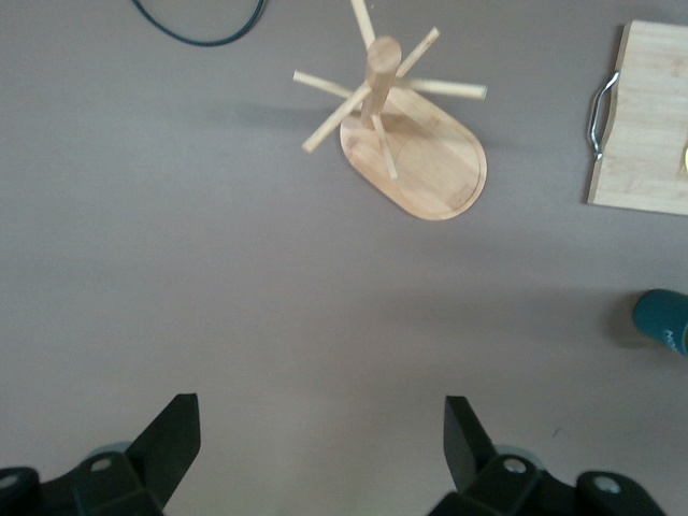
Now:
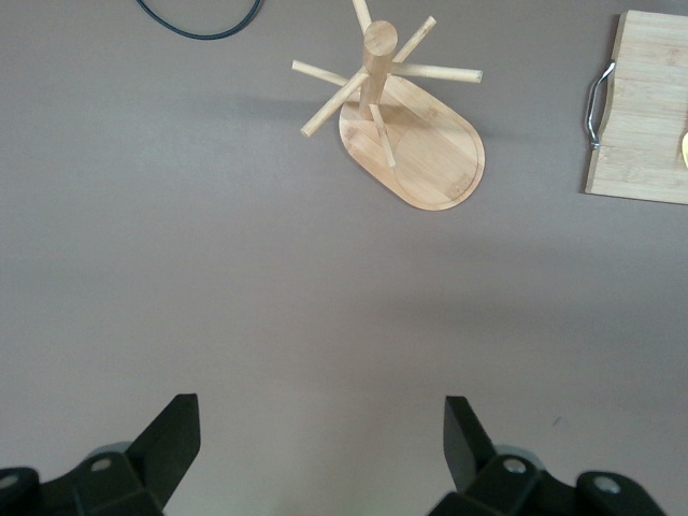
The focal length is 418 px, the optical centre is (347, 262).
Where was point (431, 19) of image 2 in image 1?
[435, 31]
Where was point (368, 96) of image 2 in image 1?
[370, 107]
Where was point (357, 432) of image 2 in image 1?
[356, 442]
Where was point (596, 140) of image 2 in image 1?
[599, 151]
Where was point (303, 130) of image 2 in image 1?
[305, 146]
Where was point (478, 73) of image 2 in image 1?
[483, 89]
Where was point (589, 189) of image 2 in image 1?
[592, 200]
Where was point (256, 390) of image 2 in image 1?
[254, 400]
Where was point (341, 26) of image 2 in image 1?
[343, 34]
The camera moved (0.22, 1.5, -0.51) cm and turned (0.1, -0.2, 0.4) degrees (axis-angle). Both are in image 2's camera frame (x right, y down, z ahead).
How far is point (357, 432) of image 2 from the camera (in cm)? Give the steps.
In image 1: (356, 442)
Lens distortion: small
With the camera's turn undone = (356, 442) rotated by (-0.1, 0.2, -0.4) degrees = (359, 443)
Shift in y = 443 − 432 = 11 px
Pixels from centre = 443 − 262 = 181 px
Depth = (focal length × move down − pixels from centre × move ahead) ÷ shift = (418 × 1.5 − 181 × (-0.51)) ÷ 11 = (627 − (-92.31)) ÷ 11 = 719.31 ÷ 11 = 65.4 cm
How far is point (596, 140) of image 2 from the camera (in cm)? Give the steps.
In image 1: (599, 151)
Lens distortion: small
With the camera's turn undone = (599, 151) rotated by (-0.1, 0.2, -0.4) degrees = (600, 150)
Shift in y = 150 − 140 = 10 px
Pixels from centre = 150 − 262 = -112 px
Depth = (focal length × move down − pixels from centre × move ahead) ÷ shift = (418 × 1.5 − (-112) × (-0.51)) ÷ 10 = (627 − 57.12) ÷ 10 = 569.88 ÷ 10 = 57.0 cm
